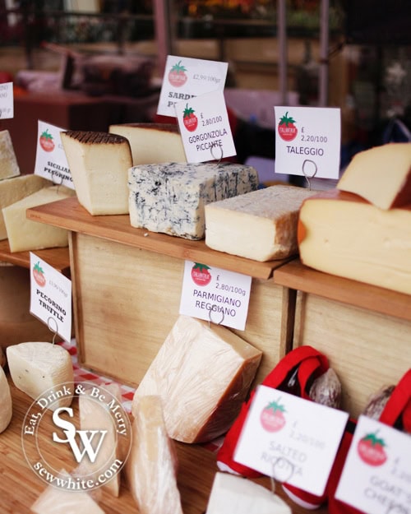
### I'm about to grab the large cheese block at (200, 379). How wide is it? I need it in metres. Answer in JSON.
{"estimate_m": 0.18}

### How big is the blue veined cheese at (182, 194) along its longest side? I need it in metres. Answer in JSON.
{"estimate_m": 0.19}

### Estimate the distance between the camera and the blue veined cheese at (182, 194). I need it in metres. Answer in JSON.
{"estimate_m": 1.36}

